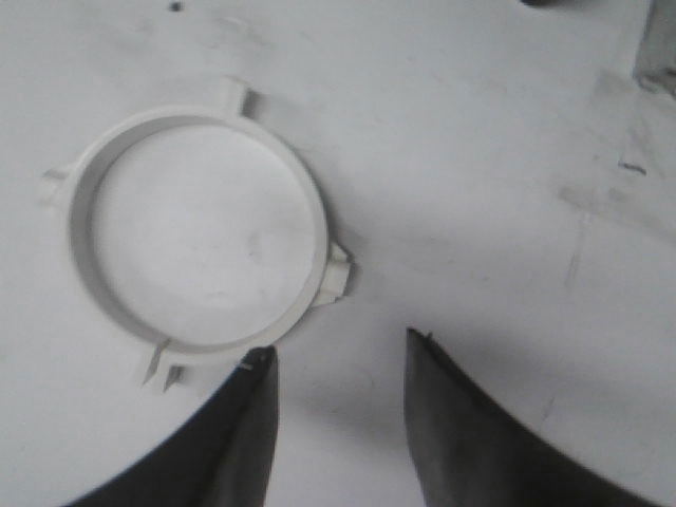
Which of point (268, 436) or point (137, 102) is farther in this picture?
point (137, 102)

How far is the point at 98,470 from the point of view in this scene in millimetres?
258

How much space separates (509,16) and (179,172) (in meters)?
0.180

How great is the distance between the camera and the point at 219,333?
0.258 metres

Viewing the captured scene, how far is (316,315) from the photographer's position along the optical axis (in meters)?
0.260

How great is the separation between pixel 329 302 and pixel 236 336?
0.049 m

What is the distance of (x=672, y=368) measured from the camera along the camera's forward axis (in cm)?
26.9

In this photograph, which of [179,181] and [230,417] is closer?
[230,417]

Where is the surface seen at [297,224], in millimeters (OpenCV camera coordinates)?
(-19, -8, 258)

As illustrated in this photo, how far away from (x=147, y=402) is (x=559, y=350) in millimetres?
208

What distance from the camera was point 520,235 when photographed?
26.4 centimetres

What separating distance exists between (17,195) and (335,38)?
0.561 ft

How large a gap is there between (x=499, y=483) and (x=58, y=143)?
253 millimetres

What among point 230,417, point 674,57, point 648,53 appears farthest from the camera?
point 648,53

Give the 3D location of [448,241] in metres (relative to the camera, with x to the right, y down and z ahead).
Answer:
(0.057, 0.000, 0.262)

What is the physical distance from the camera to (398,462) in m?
0.265

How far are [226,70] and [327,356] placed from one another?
14.9 cm

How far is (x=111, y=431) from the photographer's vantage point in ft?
0.844

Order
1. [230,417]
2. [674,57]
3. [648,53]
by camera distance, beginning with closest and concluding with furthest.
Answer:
1. [230,417]
2. [674,57]
3. [648,53]

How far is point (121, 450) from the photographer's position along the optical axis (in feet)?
0.846

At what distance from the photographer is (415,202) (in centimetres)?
26.1

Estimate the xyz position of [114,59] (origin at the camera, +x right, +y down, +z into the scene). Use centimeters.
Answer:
(-10.5, -8.7, 25.1)

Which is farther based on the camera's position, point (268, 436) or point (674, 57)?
point (674, 57)
